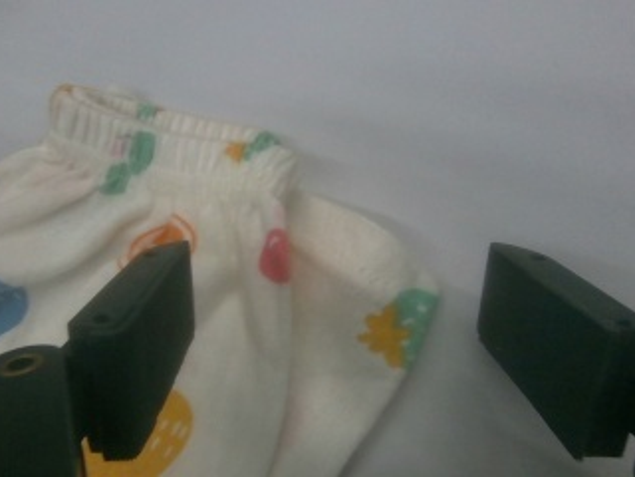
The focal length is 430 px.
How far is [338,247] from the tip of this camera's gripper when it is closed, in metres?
0.005

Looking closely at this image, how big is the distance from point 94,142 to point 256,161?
6.2 centimetres

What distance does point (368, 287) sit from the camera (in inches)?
4.30

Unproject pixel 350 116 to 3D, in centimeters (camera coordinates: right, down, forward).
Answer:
(1.1, -4.3, 15.2)

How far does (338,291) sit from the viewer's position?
110 mm

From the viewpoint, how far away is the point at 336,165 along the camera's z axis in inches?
5.69

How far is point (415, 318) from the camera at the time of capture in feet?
0.36

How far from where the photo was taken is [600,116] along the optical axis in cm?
13.3

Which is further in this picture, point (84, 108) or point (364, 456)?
point (84, 108)

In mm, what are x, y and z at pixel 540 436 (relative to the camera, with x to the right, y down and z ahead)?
(51, 45, 101)

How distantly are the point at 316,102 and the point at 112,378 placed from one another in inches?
4.82

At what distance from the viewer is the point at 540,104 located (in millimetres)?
139

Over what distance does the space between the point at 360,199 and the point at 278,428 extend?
0.233ft

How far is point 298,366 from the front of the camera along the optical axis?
0.11m

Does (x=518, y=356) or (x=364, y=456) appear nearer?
(x=518, y=356)

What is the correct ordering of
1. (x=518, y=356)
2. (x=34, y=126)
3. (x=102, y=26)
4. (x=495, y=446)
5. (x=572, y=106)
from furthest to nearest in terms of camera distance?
(x=102, y=26), (x=34, y=126), (x=572, y=106), (x=495, y=446), (x=518, y=356)

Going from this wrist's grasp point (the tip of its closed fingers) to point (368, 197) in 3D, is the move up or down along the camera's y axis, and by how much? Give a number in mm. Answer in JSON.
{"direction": "up", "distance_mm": 19}

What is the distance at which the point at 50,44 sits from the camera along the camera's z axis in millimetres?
213

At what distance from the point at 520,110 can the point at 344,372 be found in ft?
0.33

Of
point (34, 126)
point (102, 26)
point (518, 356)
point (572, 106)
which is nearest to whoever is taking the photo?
point (518, 356)

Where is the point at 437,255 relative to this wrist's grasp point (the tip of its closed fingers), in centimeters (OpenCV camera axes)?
(3.1, -0.2, 1.2)

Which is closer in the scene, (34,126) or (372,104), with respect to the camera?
(372,104)

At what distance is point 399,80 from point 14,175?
139mm

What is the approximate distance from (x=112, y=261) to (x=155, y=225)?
19 millimetres

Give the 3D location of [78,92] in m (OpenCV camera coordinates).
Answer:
(-0.083, -0.051, 0.145)

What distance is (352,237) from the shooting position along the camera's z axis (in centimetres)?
11.4

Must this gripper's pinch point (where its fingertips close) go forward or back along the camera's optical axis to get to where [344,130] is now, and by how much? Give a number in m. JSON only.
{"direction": "forward", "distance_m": 0.038}
